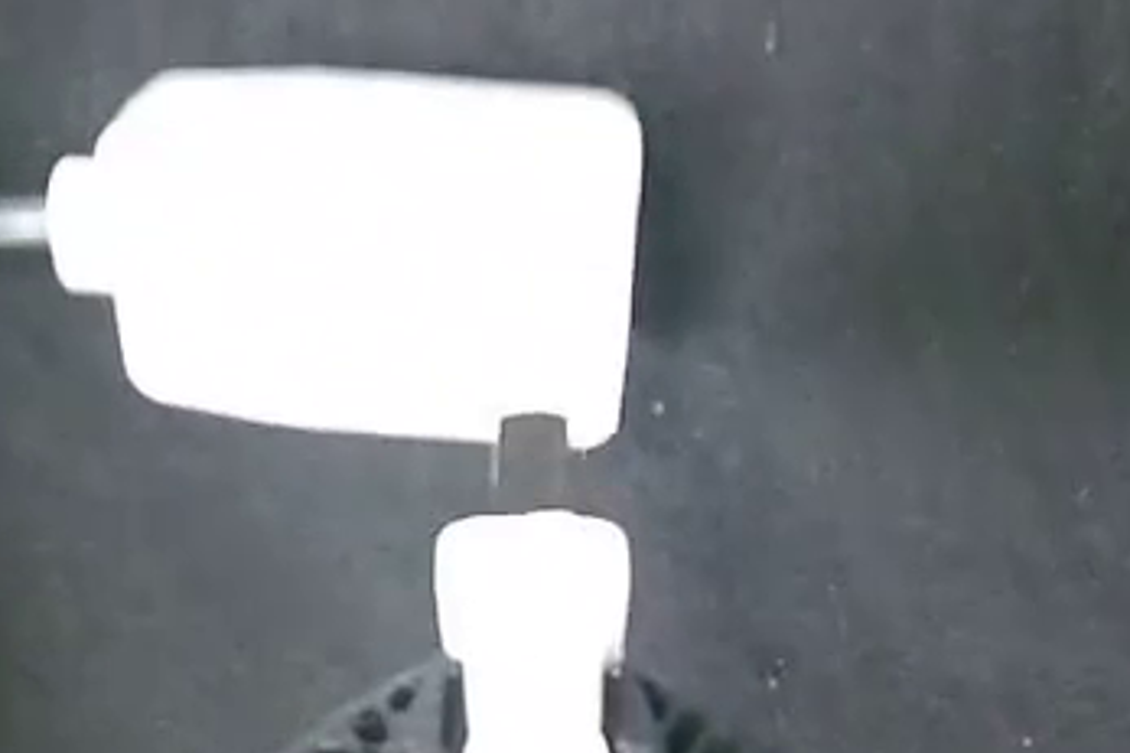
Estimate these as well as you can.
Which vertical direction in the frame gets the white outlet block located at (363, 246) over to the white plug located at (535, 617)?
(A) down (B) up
(A)

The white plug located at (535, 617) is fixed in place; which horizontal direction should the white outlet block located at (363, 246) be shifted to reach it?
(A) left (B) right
(B)

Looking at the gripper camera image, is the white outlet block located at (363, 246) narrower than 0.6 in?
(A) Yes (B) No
(B)

